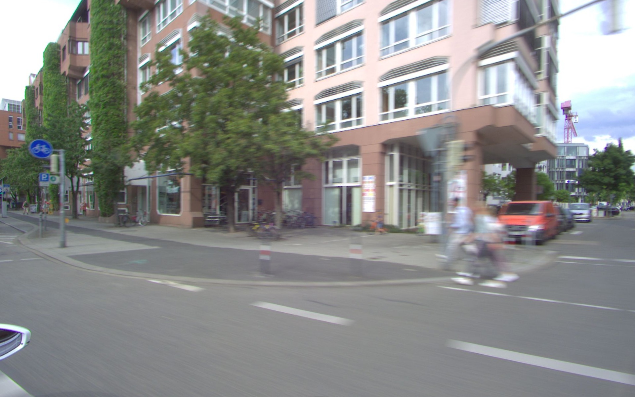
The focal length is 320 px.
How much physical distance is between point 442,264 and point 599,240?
1229 centimetres

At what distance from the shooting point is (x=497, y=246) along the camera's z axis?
617cm

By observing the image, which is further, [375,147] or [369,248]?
[375,147]

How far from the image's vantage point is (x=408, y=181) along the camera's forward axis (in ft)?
67.0

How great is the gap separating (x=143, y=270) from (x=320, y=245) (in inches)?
262

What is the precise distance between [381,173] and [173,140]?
427 inches

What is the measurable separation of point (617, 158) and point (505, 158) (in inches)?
1165

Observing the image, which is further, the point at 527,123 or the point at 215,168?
the point at 527,123

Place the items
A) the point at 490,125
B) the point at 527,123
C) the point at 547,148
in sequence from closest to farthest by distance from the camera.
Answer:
the point at 490,125 → the point at 527,123 → the point at 547,148

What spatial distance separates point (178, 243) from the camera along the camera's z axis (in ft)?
43.1

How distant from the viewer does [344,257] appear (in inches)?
376

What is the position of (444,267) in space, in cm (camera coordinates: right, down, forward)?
(318, 152, 813)

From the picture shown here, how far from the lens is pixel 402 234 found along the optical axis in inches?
700

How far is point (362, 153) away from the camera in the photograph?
62.5 feet

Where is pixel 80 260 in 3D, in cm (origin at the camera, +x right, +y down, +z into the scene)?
(-654, 147, 895)

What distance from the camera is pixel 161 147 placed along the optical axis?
14.4m

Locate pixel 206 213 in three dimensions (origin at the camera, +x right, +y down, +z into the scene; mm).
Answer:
(-7089, 525, 20678)

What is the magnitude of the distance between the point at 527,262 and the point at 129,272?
34.5 feet

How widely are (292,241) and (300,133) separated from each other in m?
4.61

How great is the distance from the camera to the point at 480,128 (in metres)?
14.8

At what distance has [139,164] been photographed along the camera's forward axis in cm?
2376

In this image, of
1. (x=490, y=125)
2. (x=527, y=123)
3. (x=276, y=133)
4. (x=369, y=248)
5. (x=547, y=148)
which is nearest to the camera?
(x=369, y=248)

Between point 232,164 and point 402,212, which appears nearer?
point 232,164
